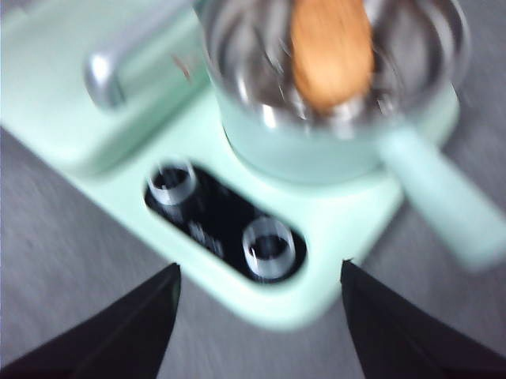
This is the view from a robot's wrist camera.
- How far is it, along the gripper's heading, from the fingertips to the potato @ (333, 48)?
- Approx. 123 millimeters
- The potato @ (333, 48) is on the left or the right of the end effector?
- Right
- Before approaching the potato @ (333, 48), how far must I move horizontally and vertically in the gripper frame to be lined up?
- Right by 43 millimeters, then up by 73 millimeters
